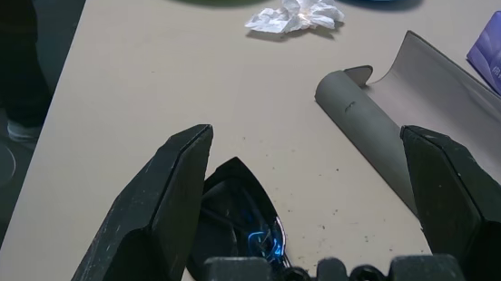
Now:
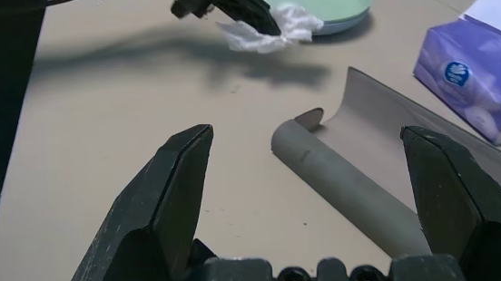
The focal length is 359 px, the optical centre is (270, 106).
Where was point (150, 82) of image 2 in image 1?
[204, 12]
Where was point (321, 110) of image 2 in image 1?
[371, 68]
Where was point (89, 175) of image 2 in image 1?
[138, 84]
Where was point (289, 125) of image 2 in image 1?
[338, 75]
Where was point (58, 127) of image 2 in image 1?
[113, 36]
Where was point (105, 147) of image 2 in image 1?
[156, 62]
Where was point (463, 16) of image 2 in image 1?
out of view
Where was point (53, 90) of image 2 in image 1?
[111, 2]
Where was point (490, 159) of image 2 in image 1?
out of view
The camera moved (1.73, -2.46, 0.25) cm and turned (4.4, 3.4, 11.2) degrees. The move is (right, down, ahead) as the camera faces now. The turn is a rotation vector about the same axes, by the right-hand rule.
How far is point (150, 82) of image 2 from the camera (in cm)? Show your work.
Match in image 1: (204, 12)
Lens distortion: small
With the camera's turn undone = (204, 12) rotated by (-4.4, -3.4, -11.2) degrees = (169, 56)
Disparity in y = 56 − 82 = -26 px
Pixels from centre = 56 − 106 = -50 px
Depth = (focal length × move down − pixels from centre × move ahead) ÷ disparity = (359 × (-2.46) − (-50) × 0.25) ÷ (-26) = (-883.14 − (-12.5)) ÷ (-26) = -870.64 ÷ (-26) = 33.5 cm
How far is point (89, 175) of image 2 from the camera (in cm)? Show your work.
Match in image 1: (138, 84)
Lens distortion: small
With the camera's turn undone = (138, 84) rotated by (-4.4, -3.4, -11.2) degrees = (114, 140)
Disparity in y = 140 − 175 = -35 px
Pixels from centre = 140 − 106 = 34 px
Depth = (focal length × move down − pixels from centre × move ahead) ÷ disparity = (359 × (-2.46) − 34 × 0.25) ÷ (-35) = (-883.14 − 8.5) ÷ (-35) = -891.64 ÷ (-35) = 25.5 cm
